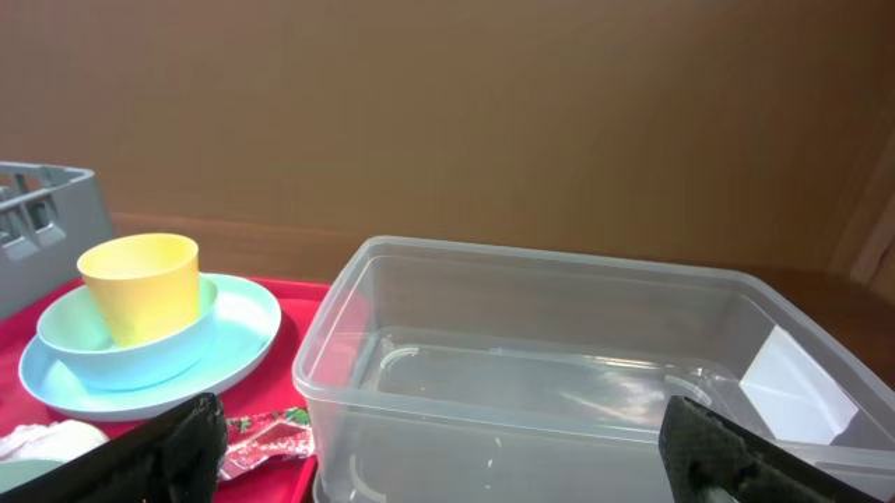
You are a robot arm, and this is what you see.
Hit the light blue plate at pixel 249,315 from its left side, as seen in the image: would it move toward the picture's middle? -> yes
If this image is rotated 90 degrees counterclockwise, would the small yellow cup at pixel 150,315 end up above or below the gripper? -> below
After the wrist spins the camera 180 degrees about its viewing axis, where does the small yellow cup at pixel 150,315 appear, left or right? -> right
